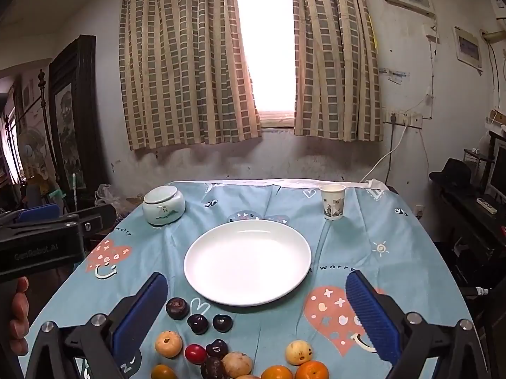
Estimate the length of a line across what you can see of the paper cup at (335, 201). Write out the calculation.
True size ≈ 5.8 cm
Edges: (322, 203), (344, 200)
Size in pixels = √((344 - 322)² + (203 - 200)²) = 22 px
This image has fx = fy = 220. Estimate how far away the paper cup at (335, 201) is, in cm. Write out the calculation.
Distance from the camera = focal length · true size / size in pixels = 220 · 5.8 / 22 = 58.0 cm
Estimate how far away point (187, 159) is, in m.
1.314
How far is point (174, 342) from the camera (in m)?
0.269
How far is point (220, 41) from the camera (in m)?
0.849
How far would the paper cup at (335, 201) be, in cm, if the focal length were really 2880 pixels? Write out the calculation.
Distance from the camera = focal length · true size / size in pixels = 2880 · 5.8 / 22 = 759.3 cm
